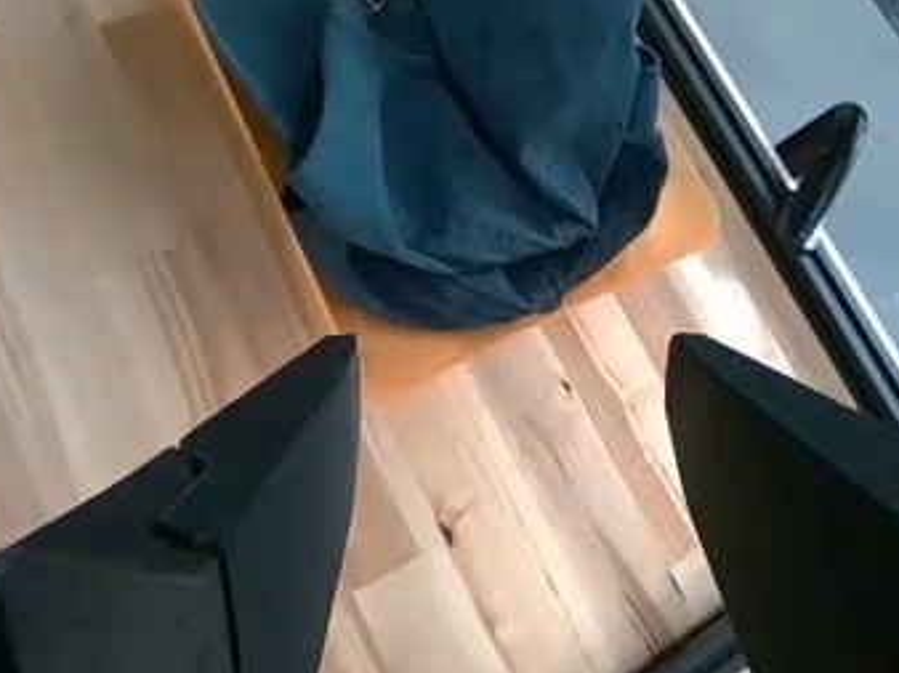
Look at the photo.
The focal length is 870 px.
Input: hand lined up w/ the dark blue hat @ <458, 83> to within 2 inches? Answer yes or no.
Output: Yes
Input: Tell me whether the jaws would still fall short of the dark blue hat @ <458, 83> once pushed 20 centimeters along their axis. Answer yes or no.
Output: Yes
